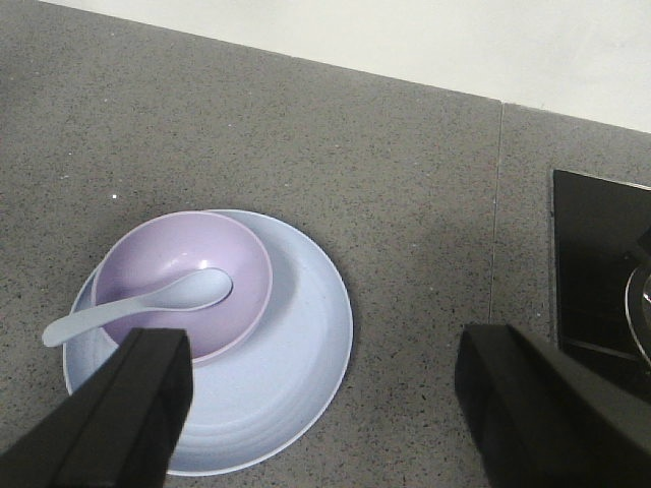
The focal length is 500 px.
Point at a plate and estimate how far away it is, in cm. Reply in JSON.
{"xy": [296, 386], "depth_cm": 39.2}
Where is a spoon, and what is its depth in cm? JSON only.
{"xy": [143, 306], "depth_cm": 37.9}
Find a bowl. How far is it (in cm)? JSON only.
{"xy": [174, 249], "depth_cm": 43.2}
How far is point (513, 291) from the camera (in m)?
0.471
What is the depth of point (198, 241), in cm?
43.4
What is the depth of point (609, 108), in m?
0.604
